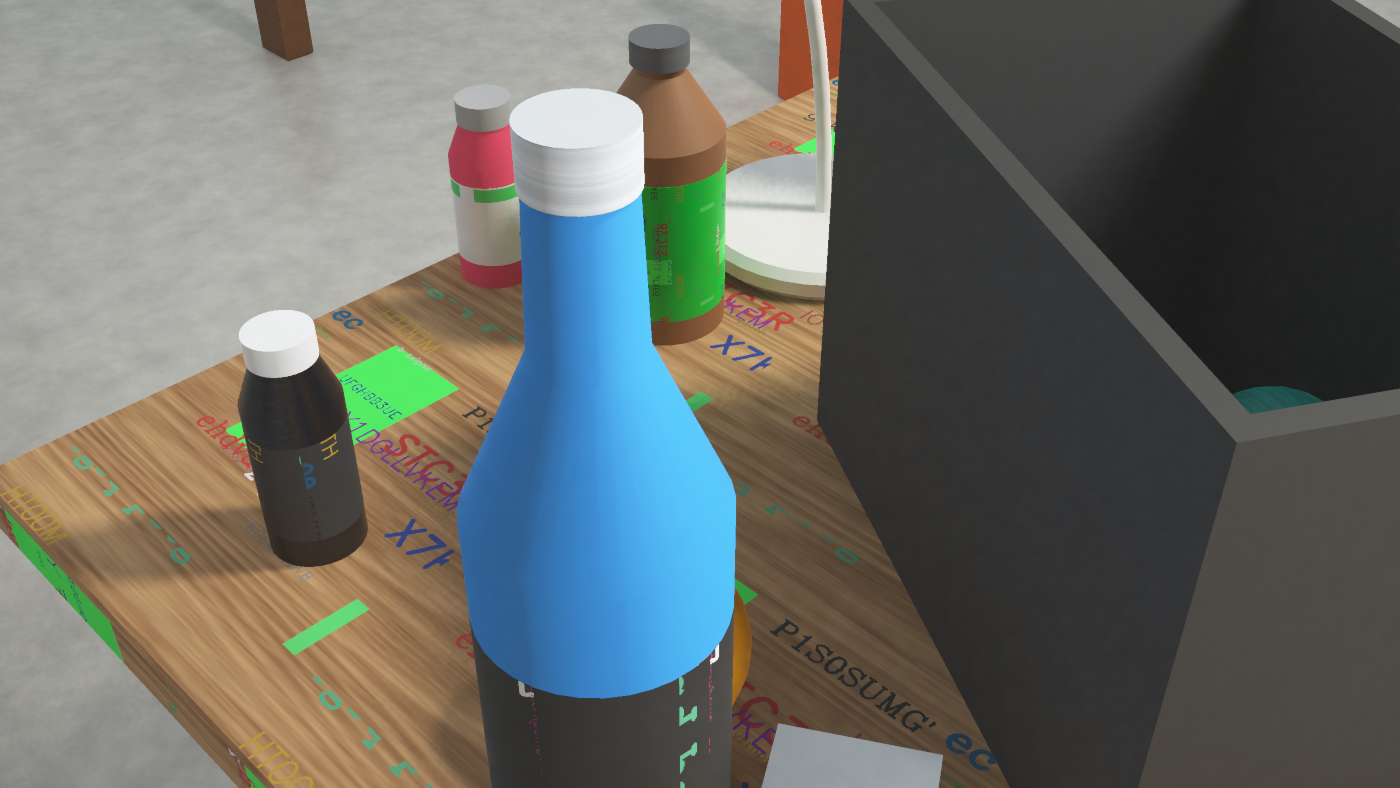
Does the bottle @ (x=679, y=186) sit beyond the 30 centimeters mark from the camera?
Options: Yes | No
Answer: Yes
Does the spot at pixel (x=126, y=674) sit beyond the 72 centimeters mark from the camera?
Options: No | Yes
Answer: Yes
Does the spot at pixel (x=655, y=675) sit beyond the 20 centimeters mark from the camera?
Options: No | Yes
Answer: Yes
